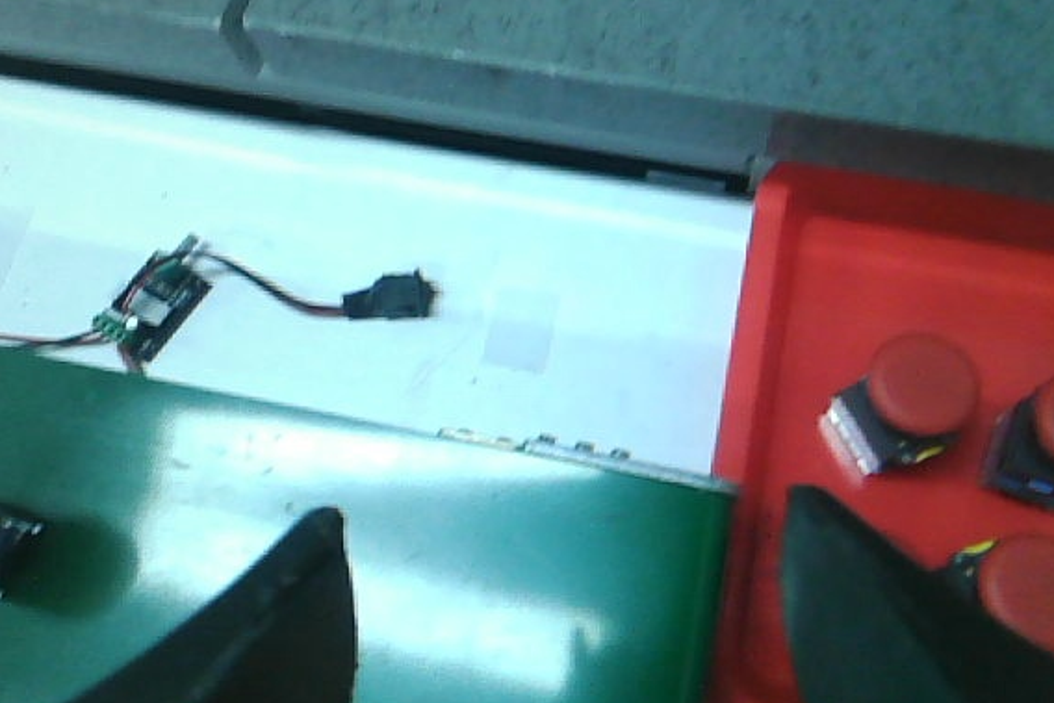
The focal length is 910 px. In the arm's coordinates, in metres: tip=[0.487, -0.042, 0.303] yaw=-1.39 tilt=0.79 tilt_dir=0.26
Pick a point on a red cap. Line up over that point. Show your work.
Red cap: pixel (921, 381)
Going straight down, the gripper lands at: (630, 674)
Gap right in the picture ~ 0.108 m
Gap up in the picture ~ 0.093 m
Picture right, in the arm's axes = (cos(yaw), sin(yaw)) = (cos(-1.39), sin(-1.39)) = (0.180, -0.984)
Picture up, in the arm's axes = (-sin(yaw), cos(yaw)) = (0.984, 0.180)
Move = gap right * picture right + gap up * picture up = 0.108 * (0.180, -0.984) + 0.093 * (0.984, 0.180) = (0.111, -0.090) m
Goal = tip + move = (0.487, -0.042) + (0.111, -0.090) = (0.598, -0.132) m
Length of the move = sqrt(0.111**2 + (-0.090)**2) = 0.143 m
Lined up before moving (within 0.02 m)? 0.143 >= 0.02, so no
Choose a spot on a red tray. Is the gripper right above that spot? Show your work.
Red tray: pixel (863, 260)
Going straight down, the gripper lands at: (630, 674)
Gap right in the picture ~ 0.115 m
Gap up in the picture ~ 0.179 m
Picture right, in the arm's axes = (cos(yaw), sin(yaw)) = (cos(-1.39), sin(-1.39)) = (0.180, -0.984)
Picture up, in the arm's axes = (-sin(yaw), cos(yaw)) = (0.984, 0.180)
Move = gap right * picture right + gap up * picture up = 0.115 * (0.180, -0.984) + 0.179 * (0.984, 0.180) = (0.197, -0.081) m
Goal = tip + move = (0.487, -0.042) + (0.197, -0.081) = (0.684, -0.123) m
Length of the move = sqrt(0.197**2 + (-0.081)**2) = 0.213 m
Lined up (within 0.02 m)? 0.213 >= 0.02, so no
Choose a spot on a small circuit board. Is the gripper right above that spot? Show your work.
Small circuit board: pixel (141, 319)
Going straight down, the gripper lands at: (630, 674)
Gap right in the picture ~ -0.222 m
Gap up in the picture ~ 0.165 m
Picture right, in the arm's axes = (cos(yaw), sin(yaw)) = (cos(-1.39), sin(-1.39)) = (0.180, -0.984)
Picture up, in the arm's axes = (-sin(yaw), cos(yaw)) = (0.984, 0.180)
Move = gap right * picture right + gap up * picture up = -0.222 * (0.180, -0.984) + 0.165 * (0.984, 0.180) = (0.122, 0.248) m
Goal = tip + move = (0.487, -0.042) + (0.122, 0.248) = (0.609, 0.206) m
Length of the move = sqrt(0.122**2 + 0.248**2) = 0.276 m
Lined up (within 0.02 m)? 0.276 >= 0.02, so no
